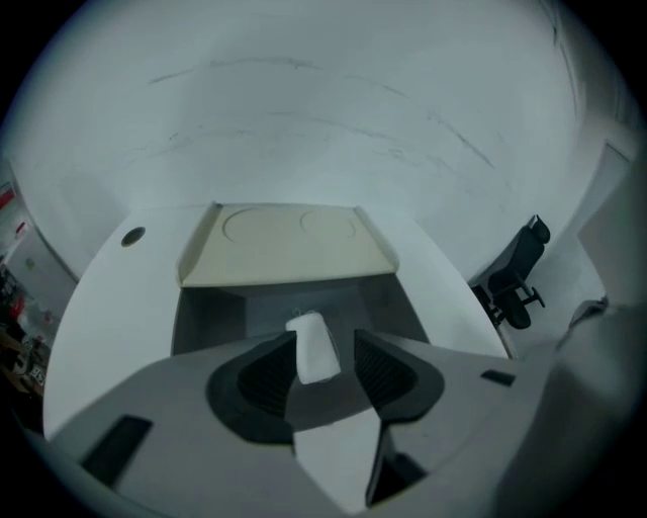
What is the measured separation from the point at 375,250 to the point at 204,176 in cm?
36.0

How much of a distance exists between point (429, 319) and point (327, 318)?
17.6 centimetres

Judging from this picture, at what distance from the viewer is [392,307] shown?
194 mm

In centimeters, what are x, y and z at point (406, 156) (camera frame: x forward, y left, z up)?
(30.6, -20.1, 24.9)

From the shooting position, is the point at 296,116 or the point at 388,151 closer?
the point at 296,116

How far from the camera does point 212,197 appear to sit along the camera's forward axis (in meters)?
0.286

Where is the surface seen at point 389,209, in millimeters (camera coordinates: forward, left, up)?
(423, -193, 143)

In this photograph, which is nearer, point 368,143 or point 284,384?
point 284,384

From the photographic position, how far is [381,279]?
0.706ft

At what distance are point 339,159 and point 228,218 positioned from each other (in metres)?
0.253

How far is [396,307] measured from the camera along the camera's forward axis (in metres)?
0.189

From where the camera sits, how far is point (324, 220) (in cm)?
21.4

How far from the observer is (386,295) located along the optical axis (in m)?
0.205

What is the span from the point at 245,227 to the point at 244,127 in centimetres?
21.0

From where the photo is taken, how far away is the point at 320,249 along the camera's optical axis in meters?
0.173

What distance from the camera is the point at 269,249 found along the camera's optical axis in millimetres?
156

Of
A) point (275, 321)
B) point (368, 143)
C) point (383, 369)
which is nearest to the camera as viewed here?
point (383, 369)

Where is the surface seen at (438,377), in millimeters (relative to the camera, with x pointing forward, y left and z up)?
(38, -40, -43)

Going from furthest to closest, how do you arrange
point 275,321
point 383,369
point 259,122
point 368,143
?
point 368,143 > point 259,122 > point 275,321 > point 383,369

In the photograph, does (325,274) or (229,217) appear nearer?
(325,274)

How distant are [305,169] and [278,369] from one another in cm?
33.8

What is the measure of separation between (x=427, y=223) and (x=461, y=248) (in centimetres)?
45.2

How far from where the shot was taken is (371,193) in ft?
1.220
